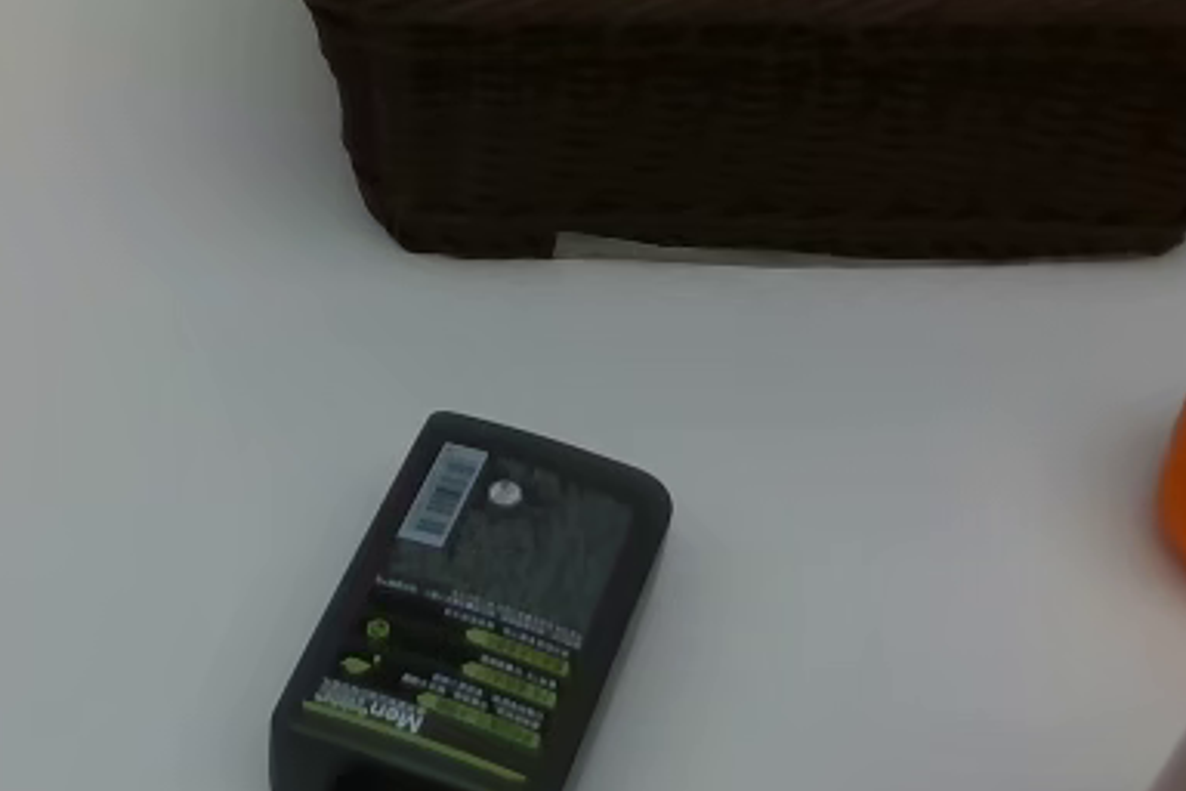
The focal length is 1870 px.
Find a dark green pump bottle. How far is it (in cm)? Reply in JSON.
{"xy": [474, 656], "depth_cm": 41.6}
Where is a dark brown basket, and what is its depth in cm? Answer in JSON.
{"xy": [801, 128], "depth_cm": 49.1}
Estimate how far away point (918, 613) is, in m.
0.467
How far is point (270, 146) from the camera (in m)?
0.560
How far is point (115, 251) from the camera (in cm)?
53.3
